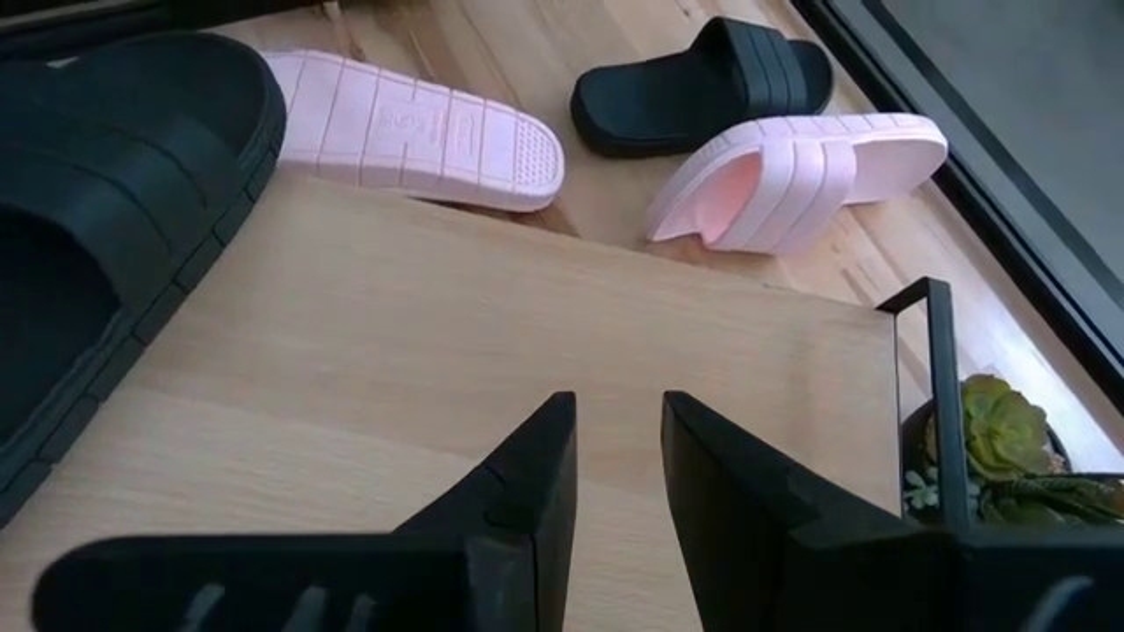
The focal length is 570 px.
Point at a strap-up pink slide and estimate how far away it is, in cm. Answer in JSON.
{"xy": [756, 193], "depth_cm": 37.7}
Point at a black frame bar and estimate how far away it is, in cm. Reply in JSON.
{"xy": [931, 290], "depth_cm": 24.0}
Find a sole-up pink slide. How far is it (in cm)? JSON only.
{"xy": [383, 130], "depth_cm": 37.8}
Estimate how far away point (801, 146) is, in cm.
37.3
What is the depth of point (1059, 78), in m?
1.939
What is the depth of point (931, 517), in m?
0.339
